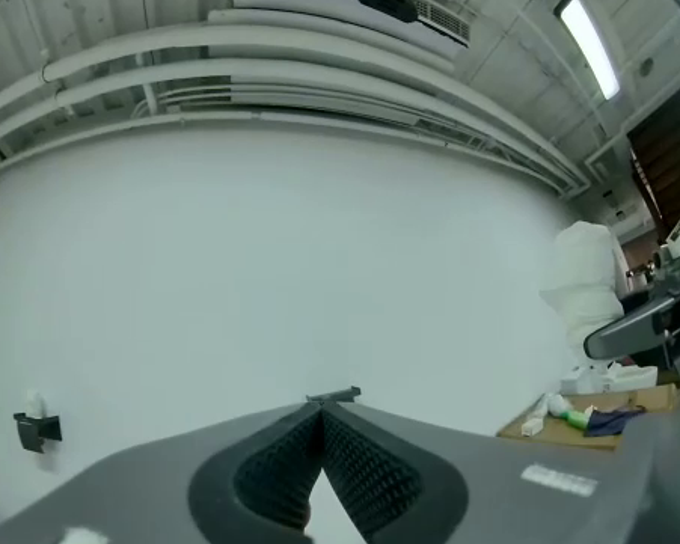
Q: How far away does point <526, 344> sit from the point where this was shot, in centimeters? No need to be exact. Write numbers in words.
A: One hundred twelve centimetres
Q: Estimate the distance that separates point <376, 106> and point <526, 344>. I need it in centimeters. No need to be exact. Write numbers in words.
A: One hundred sixty-seven centimetres
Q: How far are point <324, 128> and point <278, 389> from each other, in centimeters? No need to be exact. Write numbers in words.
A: One hundred forty centimetres
